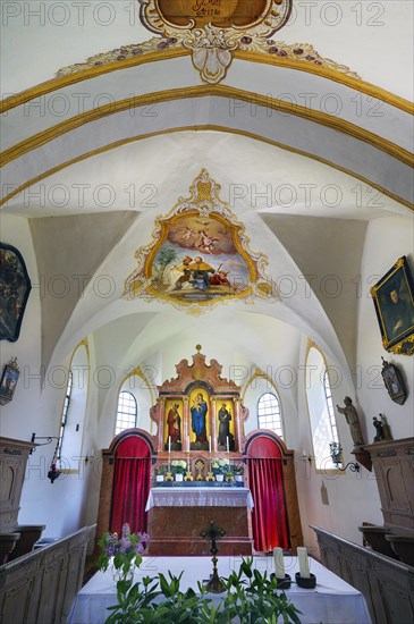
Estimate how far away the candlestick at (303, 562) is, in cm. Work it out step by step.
Endpoints: (302, 546), (304, 578)
True size ≈ 37.2 cm
Size in the image = sqrt((304 - 302)^2 + (578 - 546)^2) = 32 px
Focal length ≈ 370 px
Distance = focal length * true size / size in the image = 370 * 37.2 / 32 = 430.1 cm
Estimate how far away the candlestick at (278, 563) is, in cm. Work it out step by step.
Endpoints: (277, 547), (280, 579)
True size ≈ 38.8 cm
Size in the image = sqrt((280 - 277)^2 + (579 - 547)^2) = 32 px
Distance = focal length * true size / size in the image = 370 * 38.8 / 32 = 448.6 cm
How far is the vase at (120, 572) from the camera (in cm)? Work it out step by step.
Endpoints: (110, 569), (135, 569)
True size ≈ 32.2 cm
Size in the image = 135 - 110 = 25 px
Distance = focal length * true size / size in the image = 370 * 32.2 / 25 = 476.6 cm
